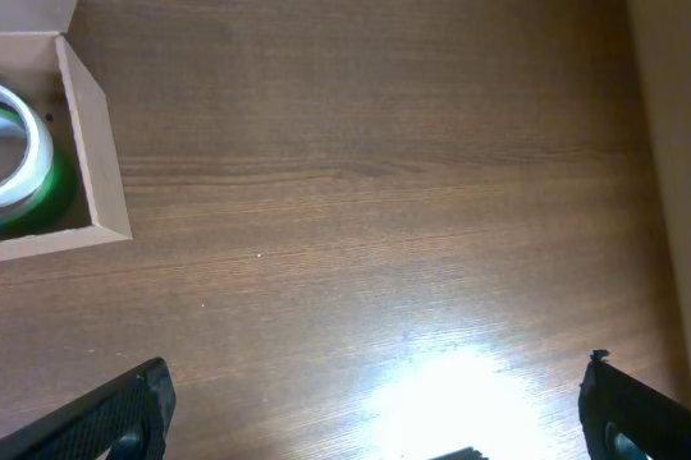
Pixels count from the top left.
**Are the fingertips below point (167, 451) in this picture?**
no

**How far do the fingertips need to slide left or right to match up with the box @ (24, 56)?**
25.7 centimeters left

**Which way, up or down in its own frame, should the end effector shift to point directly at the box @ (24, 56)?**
up

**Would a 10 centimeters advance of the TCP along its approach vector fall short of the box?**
yes

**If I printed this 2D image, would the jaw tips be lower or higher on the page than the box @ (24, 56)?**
lower

